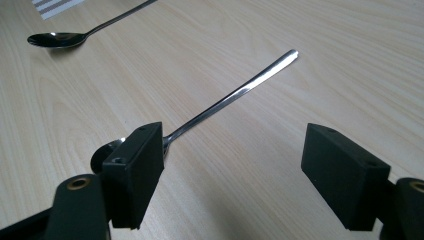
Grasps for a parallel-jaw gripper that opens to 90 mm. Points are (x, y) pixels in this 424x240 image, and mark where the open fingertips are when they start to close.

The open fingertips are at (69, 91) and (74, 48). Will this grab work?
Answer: No

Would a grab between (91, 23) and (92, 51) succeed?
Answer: No

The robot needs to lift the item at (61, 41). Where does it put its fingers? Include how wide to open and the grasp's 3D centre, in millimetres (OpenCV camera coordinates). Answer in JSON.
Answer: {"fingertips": [[54, 64], [65, 27]], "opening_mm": 59, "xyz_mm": [-165, -82, 234]}

